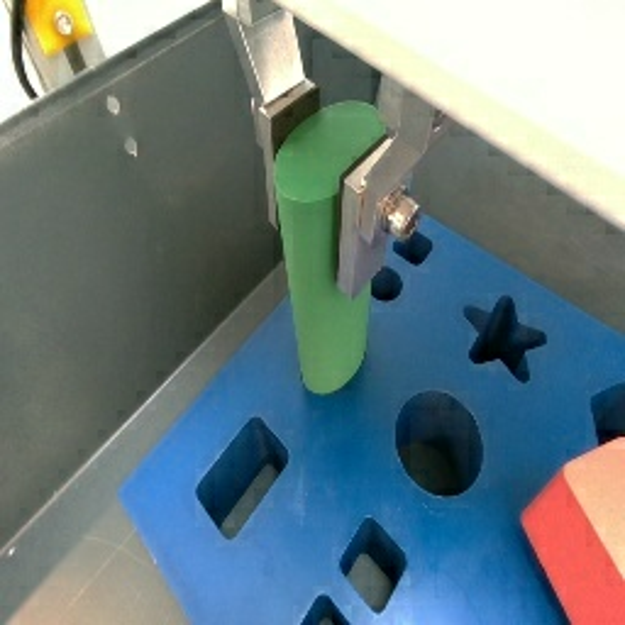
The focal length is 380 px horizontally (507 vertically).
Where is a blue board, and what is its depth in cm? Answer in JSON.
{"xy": [343, 491], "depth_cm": 18.0}
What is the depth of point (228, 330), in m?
0.289
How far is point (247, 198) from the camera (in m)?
0.276
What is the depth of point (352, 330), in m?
0.176
